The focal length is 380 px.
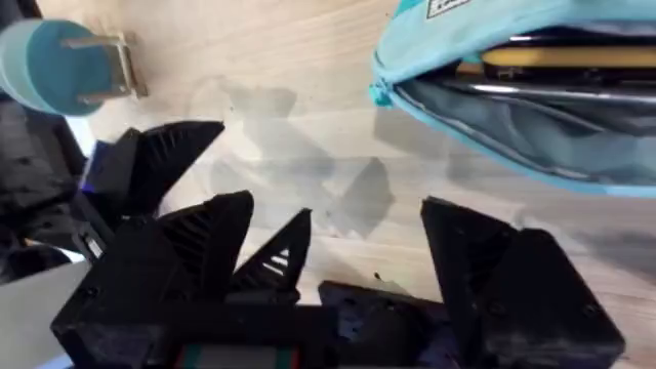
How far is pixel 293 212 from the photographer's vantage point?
0.44 metres

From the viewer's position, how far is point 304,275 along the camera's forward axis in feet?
1.55

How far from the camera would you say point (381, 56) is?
22.6 centimetres

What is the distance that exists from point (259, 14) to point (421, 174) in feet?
0.69

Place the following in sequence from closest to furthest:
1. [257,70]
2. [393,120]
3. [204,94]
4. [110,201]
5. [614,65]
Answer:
[614,65] → [110,201] → [393,120] → [257,70] → [204,94]

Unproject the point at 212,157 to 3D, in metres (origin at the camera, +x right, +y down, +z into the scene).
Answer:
(-0.152, -0.028, 0.475)

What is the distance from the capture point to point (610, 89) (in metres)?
0.19

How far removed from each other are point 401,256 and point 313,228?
10.8 cm

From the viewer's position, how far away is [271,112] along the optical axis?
0.39 meters

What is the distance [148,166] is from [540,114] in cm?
26.1

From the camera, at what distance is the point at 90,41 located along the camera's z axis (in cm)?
45.6

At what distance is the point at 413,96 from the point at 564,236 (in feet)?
0.56

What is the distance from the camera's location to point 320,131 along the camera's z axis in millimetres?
366

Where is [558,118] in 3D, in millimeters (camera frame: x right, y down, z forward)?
(121, -33, 201)

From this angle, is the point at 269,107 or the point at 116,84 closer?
the point at 269,107

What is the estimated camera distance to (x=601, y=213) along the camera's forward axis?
0.26 metres

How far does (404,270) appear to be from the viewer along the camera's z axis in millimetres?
381

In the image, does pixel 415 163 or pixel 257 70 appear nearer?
pixel 415 163

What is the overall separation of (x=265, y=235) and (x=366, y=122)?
225 mm

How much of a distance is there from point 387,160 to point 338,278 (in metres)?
0.17

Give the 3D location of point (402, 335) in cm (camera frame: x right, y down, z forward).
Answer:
(6.7, 15.0, 36.0)

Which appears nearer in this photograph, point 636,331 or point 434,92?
point 434,92

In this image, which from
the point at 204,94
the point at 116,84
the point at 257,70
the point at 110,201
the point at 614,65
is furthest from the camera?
the point at 116,84
